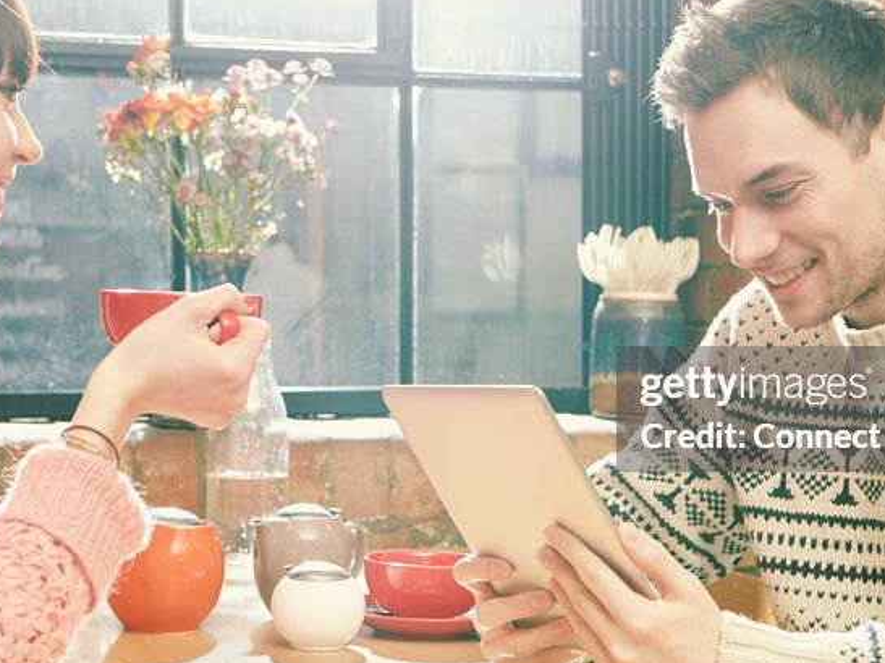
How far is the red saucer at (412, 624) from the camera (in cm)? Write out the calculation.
Edge pixels: (364, 624), (473, 622)
Physical size ~ 10.8 cm
Size in the image = sqrt((473 - 364)**2 + (624 - 622)**2) = 109 px
Focal length ~ 1570 px
Distance from the camera = focal length * physical size / size in the image = 1570 * 10.8 / 109 = 155.6 cm
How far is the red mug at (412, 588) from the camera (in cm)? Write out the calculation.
Edge pixels: (367, 597), (472, 597)
Physical size ~ 10.6 cm
Size in the image = 472 - 367 = 105 px
Distance from the camera = focal length * physical size / size in the image = 1570 * 10.6 / 105 = 158.5 cm
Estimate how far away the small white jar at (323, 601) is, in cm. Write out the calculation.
Edge pixels: (269, 606), (365, 606)
Physical size ~ 9.1 cm
Size in the image = 365 - 269 = 96 px
Distance from the camera = focal length * physical size / size in the image = 1570 * 9.1 / 96 = 148.8 cm
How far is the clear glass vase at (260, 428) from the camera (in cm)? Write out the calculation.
Edge pixels: (233, 254), (248, 551)
Physical size ~ 36.9 cm
Size in the image = sqrt((248 - 233)**2 + (551 - 254)**2) = 297 px
Distance from the camera = focal length * physical size / size in the image = 1570 * 36.9 / 297 = 195.1 cm
